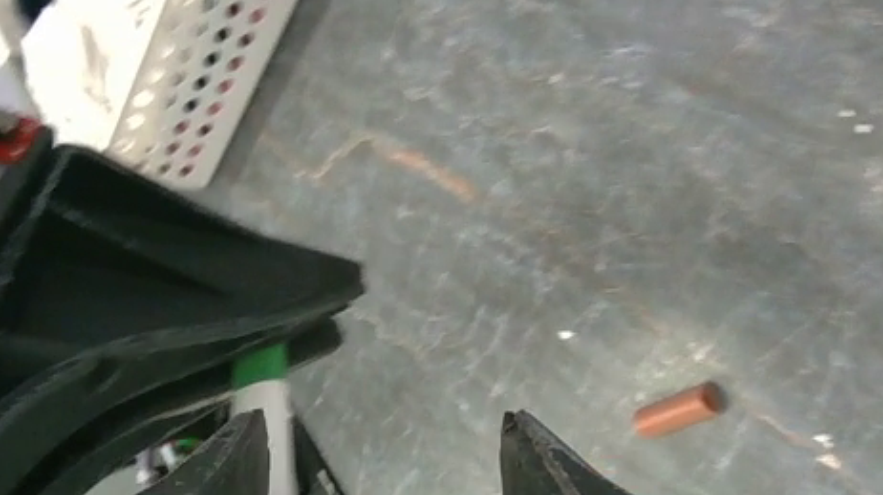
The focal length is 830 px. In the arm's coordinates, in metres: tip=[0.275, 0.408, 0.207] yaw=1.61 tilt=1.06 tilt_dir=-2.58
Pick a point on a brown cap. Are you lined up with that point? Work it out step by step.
Brown cap: at (692, 404)
Spot straight below the gripper: (753, 370)
Error right in the image ≈ -0.019 m
Error up in the image ≈ -0.013 m
Image right, in the arm's axes = (cos(yaw), sin(yaw)) = (cos(1.61), sin(1.61)) = (-0.039, 0.999)
Image up, in the arm's axes = (-sin(yaw), cos(yaw)) = (-0.999, -0.039)
Move = error right * image right + error up * image up = -0.019 * (-0.039, 0.999) + (-0.013) * (-0.999, -0.039) = (0.014, -0.018) m
Target = tip + move = (0.275, 0.408) + (0.014, -0.018) = (0.289, 0.390) m
Length of the move = sqrt(0.014^2 + (-0.018)^2) = 0.023 m
Lined up (within 0.02 m)? 0.023 >= 0.02, so no
